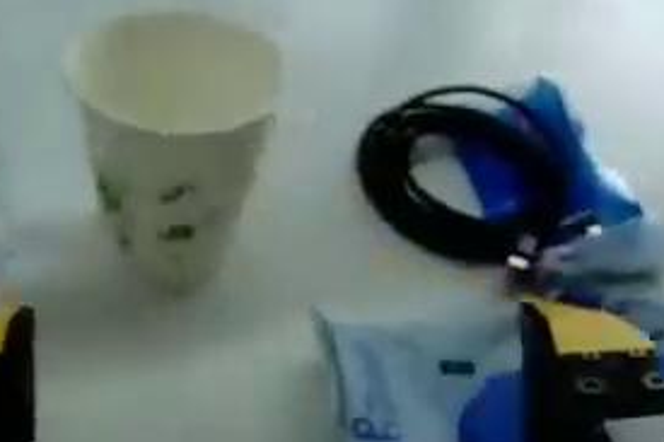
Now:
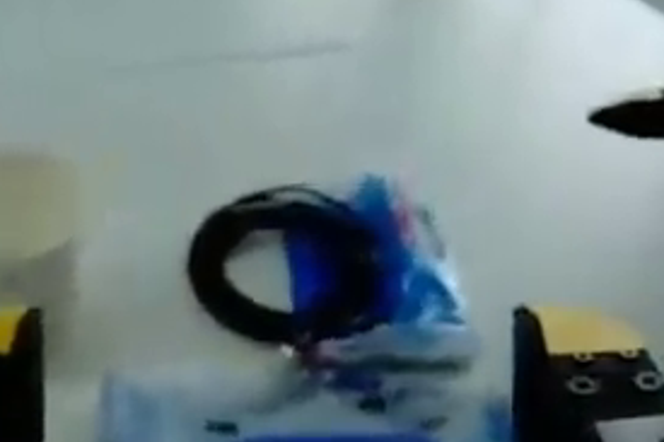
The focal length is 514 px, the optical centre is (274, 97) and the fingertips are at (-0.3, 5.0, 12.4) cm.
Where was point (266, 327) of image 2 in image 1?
[471, 238]
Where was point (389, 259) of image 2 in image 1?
[573, 164]
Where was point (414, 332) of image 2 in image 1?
[624, 236]
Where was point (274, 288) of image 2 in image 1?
[463, 195]
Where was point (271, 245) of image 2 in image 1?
[444, 150]
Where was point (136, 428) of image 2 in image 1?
[373, 380]
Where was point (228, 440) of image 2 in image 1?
[469, 384]
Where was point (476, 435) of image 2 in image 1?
out of view
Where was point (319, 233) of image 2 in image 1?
[496, 136]
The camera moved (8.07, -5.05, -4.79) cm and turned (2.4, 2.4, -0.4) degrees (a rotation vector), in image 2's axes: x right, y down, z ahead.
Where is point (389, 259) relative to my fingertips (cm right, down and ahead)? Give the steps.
Match in image 1: (573, 164)
Lens distortion: too large to triangulate
Estimated depth ≈ 29.7 cm
Right of the camera ≈ 7.0 cm
Down from the camera ≈ 9.9 cm
Offset = (right, down, depth) - fingertips = (7.0, 9.9, 29.7) - (-0.3, 5.0, 12.4) = (7.3, 4.9, 17.3) cm
If I closed now, would that point be between the fingertips? no
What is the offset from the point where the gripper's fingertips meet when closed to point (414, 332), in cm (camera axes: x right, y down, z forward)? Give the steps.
Match in image 1: (624, 236)
Lens distortion: too large to triangulate
Estimated depth ≈ 23.9 cm
Right of the camera ≈ 7.2 cm
Down from the camera ≈ 12.1 cm
Offset = (right, down, depth) - fingertips = (7.2, 12.1, 23.9) - (-0.3, 5.0, 12.4) = (7.5, 7.1, 11.5) cm
If I closed now, would that point be between the fingertips? no
